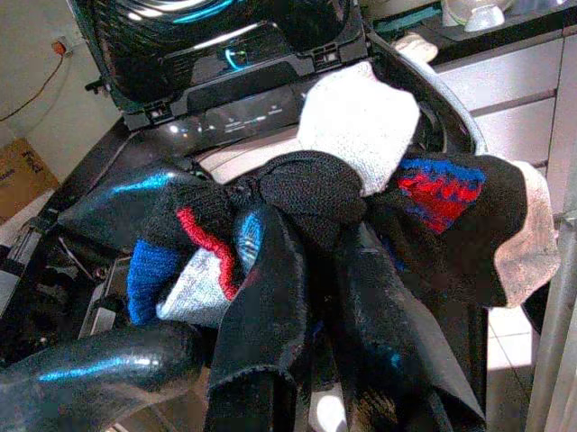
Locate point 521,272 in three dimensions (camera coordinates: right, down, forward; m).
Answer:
(0.082, 0.022, 0.126)

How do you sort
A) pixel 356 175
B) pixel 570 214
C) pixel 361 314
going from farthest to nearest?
pixel 570 214 → pixel 356 175 → pixel 361 314

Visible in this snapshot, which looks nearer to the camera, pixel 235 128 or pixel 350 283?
pixel 350 283

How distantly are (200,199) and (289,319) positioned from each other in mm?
50

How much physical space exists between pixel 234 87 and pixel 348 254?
0.623 metres

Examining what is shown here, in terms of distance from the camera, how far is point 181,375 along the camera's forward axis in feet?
0.334

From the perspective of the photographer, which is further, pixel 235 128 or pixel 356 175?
pixel 235 128

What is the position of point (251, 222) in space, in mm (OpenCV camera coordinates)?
(-9, 3, 90)

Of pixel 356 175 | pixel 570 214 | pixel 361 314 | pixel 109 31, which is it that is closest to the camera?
pixel 361 314

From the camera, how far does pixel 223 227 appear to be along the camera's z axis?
0.323ft

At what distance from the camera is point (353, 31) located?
1.900 ft

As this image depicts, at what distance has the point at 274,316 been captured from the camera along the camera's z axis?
60 mm

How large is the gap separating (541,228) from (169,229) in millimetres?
123

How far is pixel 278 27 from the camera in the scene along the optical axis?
1.898 feet

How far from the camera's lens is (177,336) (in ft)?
0.347

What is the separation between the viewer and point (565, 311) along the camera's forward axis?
1.134 feet

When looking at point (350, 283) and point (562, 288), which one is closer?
point (350, 283)

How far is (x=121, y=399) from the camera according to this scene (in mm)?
109

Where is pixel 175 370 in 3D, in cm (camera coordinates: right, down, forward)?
(-3.1, 4.5, 10.1)

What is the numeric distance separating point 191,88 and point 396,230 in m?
0.627

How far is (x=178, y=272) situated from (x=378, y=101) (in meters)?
0.079

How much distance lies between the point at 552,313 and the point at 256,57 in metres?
0.544

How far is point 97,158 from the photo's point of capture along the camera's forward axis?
618 mm
